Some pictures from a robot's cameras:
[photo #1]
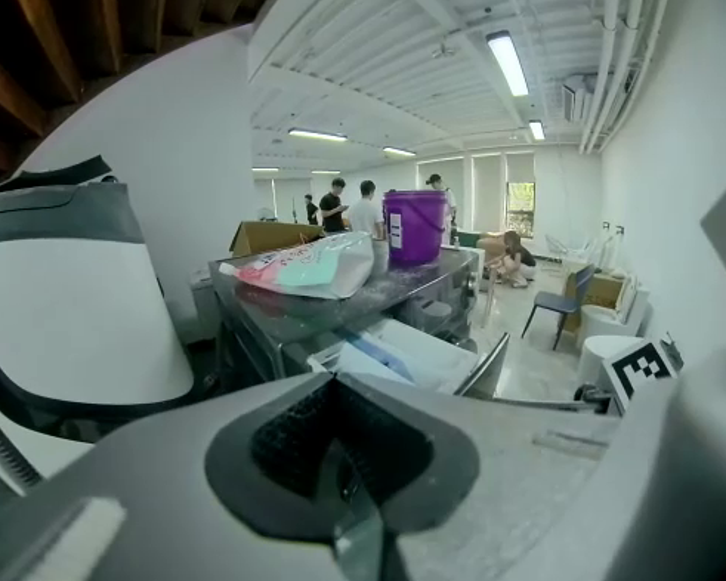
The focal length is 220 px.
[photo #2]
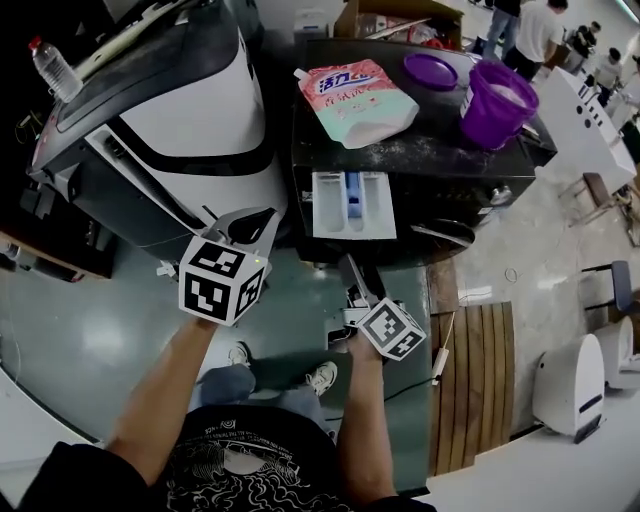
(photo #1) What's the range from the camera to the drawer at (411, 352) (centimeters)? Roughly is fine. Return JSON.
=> {"estimate_cm": 28}
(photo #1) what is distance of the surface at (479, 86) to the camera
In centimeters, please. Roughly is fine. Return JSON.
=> {"estimate_cm": 185}
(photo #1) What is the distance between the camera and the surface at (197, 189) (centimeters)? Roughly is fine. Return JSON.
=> {"estimate_cm": 100}
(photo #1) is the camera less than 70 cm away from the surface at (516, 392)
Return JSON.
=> {"estimate": false}
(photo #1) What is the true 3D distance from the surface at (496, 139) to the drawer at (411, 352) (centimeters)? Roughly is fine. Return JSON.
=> {"estimate_cm": 492}
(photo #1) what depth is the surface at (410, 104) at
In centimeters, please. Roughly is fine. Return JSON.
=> {"estimate_cm": 243}
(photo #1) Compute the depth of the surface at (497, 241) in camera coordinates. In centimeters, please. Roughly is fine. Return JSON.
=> {"estimate_cm": 319}
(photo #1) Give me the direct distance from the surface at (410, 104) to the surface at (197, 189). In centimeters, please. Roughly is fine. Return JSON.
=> {"estimate_cm": 294}
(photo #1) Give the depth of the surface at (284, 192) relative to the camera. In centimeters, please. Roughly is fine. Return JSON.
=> {"estimate_cm": 392}
